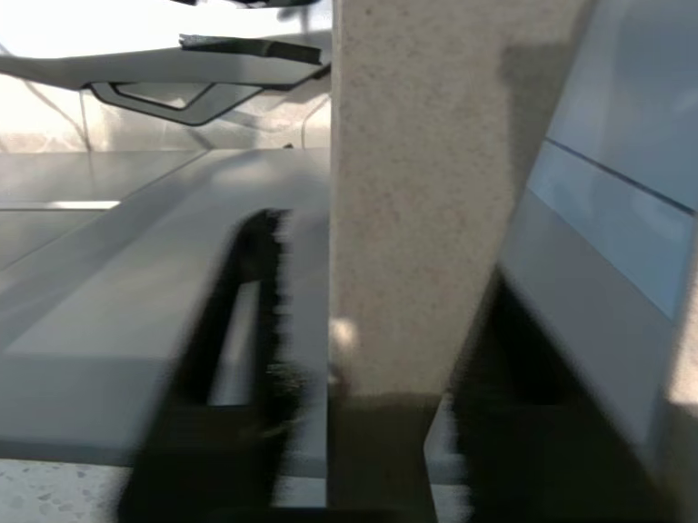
Input: Would you say the spot at pixel (203, 73) sits under 49 cm away from the camera? Write 1 for yes and 0 for no.
Output: 0
Input: In three-dimensional space, how far apart are the spot at pixel (229, 44) and the spot at pixel (142, 79)? Give it in centimeters.
Output: 11.4 cm
Input: Along the viewing direction, how far away is the spot at pixel (95, 33)? Give it in centimeters.
Output: 58.1 cm
